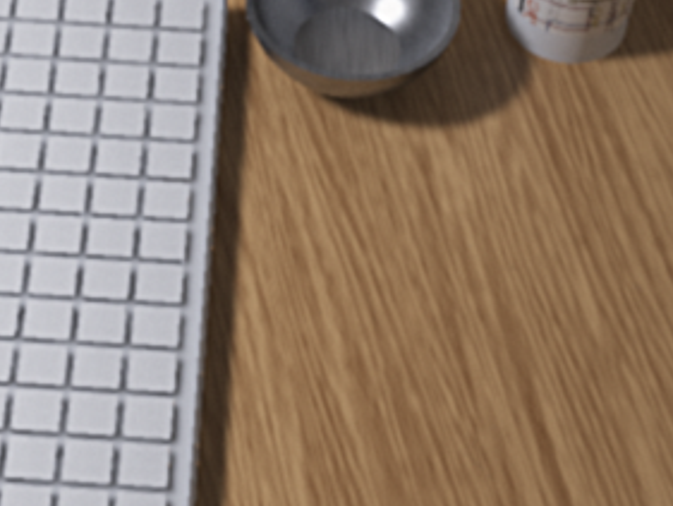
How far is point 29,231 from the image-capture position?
81.4cm

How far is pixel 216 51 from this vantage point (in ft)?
2.868

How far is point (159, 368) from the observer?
77.8cm

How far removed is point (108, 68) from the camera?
0.861 meters

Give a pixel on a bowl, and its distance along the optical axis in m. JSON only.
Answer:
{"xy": [350, 8], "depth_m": 0.907}

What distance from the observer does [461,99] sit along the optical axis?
0.887 m

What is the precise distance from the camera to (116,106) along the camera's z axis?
33.43 inches

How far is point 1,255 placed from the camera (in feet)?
2.632
